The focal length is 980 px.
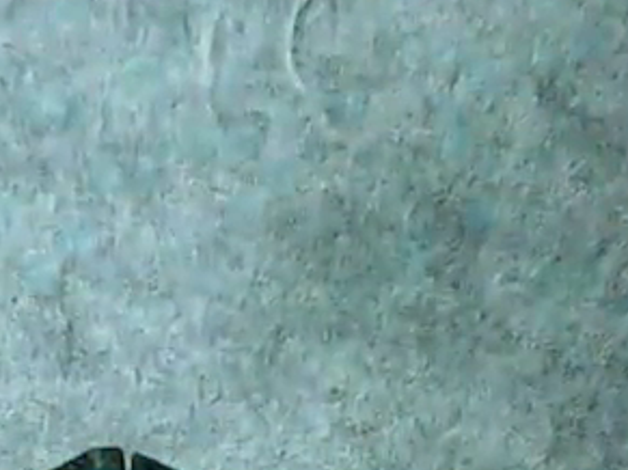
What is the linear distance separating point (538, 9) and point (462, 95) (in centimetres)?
1.9

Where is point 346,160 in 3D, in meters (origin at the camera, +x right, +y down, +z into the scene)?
(0.006, -0.013, 0.179)

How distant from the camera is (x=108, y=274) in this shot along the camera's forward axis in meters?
0.173

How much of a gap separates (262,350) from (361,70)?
0.053 meters

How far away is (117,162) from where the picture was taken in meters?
0.172

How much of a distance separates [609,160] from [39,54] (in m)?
0.103

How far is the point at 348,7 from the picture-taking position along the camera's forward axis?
0.177 m

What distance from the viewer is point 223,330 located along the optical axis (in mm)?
178

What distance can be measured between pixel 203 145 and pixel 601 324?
3.19 inches

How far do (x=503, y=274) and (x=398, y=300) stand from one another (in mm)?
20

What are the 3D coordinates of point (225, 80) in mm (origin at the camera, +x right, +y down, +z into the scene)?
(-16, -27, 174)

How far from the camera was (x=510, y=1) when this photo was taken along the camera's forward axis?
0.183 m

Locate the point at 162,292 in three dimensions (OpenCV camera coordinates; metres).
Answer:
(-0.027, 0.010, 0.175)

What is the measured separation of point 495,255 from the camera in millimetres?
187

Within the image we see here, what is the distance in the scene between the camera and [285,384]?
0.595 feet

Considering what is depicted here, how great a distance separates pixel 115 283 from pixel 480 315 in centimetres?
6.7

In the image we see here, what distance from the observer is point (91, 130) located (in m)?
0.170

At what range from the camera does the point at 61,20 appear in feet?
0.551
